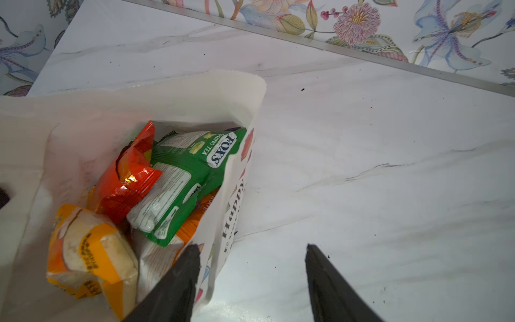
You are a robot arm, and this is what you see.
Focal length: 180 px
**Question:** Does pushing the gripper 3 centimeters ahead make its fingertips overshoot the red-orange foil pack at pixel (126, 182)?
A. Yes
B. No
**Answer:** B.

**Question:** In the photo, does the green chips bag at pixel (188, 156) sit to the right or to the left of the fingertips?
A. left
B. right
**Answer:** A.

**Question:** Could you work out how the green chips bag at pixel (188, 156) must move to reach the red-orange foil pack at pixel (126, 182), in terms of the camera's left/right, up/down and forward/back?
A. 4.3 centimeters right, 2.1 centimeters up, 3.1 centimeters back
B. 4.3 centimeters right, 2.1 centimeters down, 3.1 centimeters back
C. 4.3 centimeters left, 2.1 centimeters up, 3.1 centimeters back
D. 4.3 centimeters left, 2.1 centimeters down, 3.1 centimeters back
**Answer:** D.

